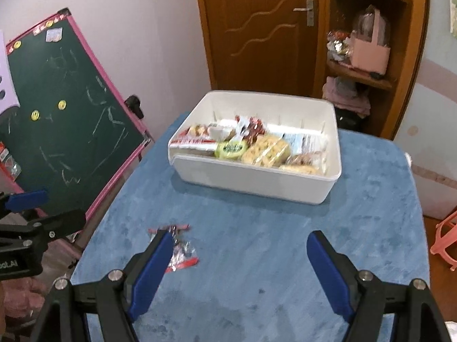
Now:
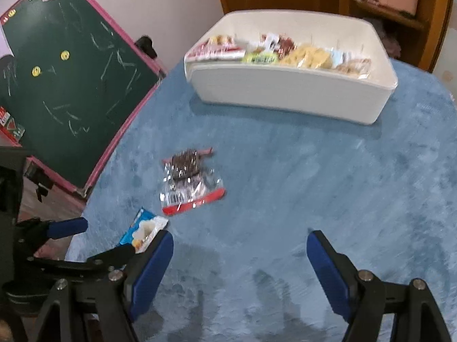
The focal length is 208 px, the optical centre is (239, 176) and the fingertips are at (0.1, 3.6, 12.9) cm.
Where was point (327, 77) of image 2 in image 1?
[280, 174]
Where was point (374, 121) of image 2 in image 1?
[322, 201]
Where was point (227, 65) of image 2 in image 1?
[202, 158]
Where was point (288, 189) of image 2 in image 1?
[246, 259]
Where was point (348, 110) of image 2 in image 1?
[299, 195]
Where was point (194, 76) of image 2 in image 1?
[176, 162]
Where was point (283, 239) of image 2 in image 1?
[240, 296]
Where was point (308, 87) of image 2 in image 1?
[266, 179]
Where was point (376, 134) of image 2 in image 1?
[324, 211]
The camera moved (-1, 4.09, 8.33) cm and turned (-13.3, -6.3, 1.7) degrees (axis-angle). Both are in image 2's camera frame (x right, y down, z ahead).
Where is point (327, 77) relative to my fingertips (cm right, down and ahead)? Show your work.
In image 1: (280, 174)
Lens distortion: too large to triangulate
Estimated depth ≈ 21.3 cm
Right of the camera ≈ 10.5 cm
Down from the camera ≈ -11.9 cm
Offset = (right, down, depth) - fingertips = (10.5, -11.9, 21.3) - (0.1, 3.6, 12.9) = (10.4, -15.5, 8.4) cm
Between the fingers? no
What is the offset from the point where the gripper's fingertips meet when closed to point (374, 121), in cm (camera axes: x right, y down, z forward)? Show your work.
In image 1: (322, 201)
Lens distortion: too large to triangulate
Estimated depth ≈ 25.1 cm
Right of the camera ≈ 19.9 cm
Down from the camera ≈ -8.1 cm
Offset = (right, down, depth) - fingertips = (19.9, -8.1, 25.1) - (0.1, 3.6, 12.9) = (19.8, -11.7, 12.2) cm
Between the fingers? no
